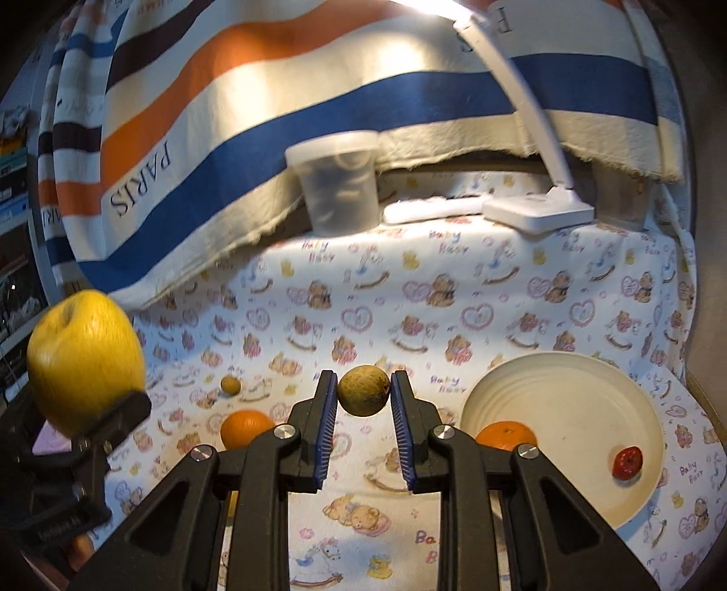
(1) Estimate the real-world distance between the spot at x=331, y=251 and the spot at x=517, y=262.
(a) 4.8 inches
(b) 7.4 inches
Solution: b
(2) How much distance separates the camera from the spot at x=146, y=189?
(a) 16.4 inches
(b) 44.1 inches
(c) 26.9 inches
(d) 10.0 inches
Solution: d
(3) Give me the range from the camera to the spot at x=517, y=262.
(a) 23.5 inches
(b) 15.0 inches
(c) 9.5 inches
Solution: c
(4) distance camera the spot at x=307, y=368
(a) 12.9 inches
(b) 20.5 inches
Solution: a
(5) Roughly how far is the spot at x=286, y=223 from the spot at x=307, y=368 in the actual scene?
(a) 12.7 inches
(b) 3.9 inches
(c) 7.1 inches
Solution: c
